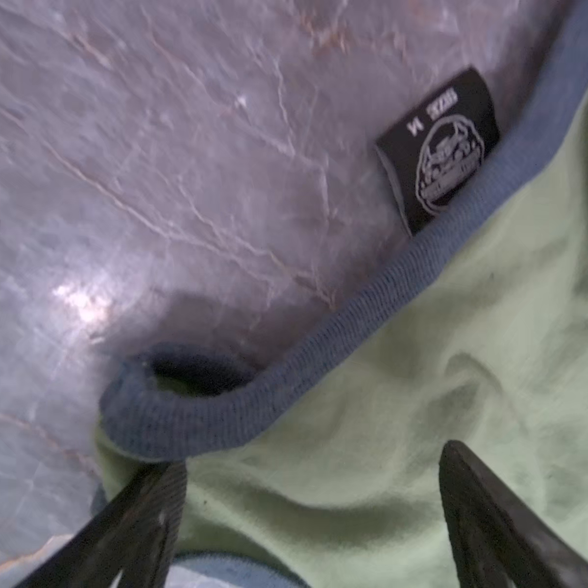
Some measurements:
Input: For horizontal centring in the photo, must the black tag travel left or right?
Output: Left
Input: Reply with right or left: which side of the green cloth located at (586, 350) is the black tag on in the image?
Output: Left
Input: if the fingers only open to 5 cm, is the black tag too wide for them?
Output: No
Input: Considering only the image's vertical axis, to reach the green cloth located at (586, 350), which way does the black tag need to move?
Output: Down
